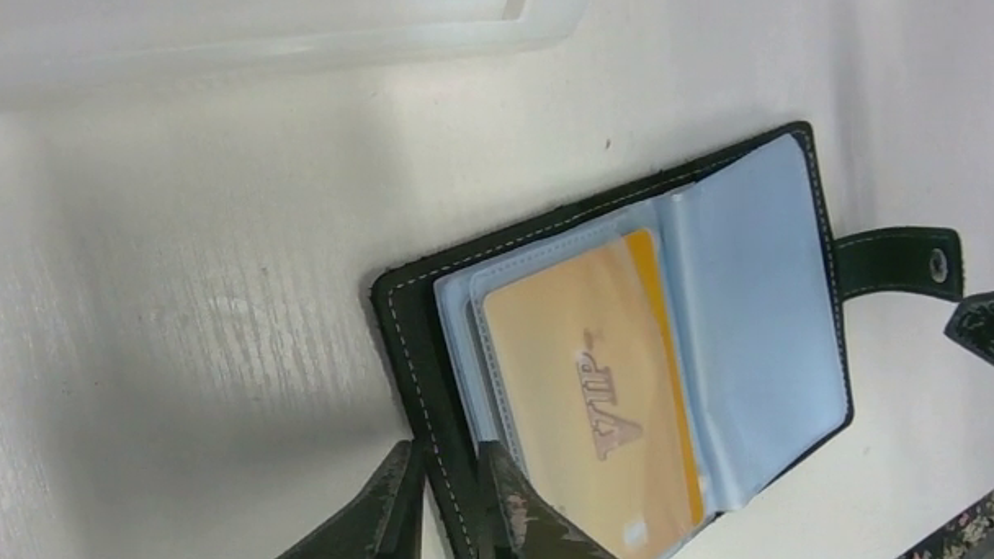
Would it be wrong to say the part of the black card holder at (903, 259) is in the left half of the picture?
yes
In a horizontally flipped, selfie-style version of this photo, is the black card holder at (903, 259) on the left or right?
left
